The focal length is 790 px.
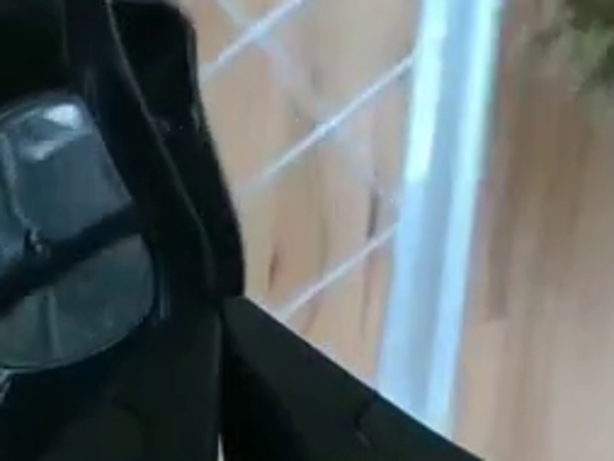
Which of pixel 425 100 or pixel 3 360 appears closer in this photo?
pixel 3 360

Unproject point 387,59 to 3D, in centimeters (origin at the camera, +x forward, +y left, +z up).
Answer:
(32.2, -3.0, 6.8)

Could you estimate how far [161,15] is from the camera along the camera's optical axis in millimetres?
129

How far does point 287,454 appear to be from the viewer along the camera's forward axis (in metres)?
0.072

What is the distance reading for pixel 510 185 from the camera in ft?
1.059

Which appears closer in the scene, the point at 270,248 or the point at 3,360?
the point at 3,360

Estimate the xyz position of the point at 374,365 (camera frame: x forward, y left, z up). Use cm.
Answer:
(32.0, -2.4, -5.2)

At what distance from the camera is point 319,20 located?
32.1 cm

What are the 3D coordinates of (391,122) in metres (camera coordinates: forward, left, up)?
(0.322, -0.032, 0.043)

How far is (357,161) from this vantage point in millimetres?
321

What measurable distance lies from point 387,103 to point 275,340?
0.795ft

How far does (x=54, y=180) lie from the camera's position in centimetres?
12.1

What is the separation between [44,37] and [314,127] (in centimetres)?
20.7

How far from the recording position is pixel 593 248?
324mm

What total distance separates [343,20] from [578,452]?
186 millimetres

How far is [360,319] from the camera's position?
32.0 cm

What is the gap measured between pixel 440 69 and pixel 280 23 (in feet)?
0.526

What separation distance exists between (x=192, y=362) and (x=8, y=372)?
0.180 feet

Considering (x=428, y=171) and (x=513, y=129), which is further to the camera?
(x=513, y=129)

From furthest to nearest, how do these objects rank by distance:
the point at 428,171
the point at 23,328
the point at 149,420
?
1. the point at 428,171
2. the point at 23,328
3. the point at 149,420

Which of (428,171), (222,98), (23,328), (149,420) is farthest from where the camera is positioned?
(222,98)

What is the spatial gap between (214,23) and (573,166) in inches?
5.84

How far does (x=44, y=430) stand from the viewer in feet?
0.389
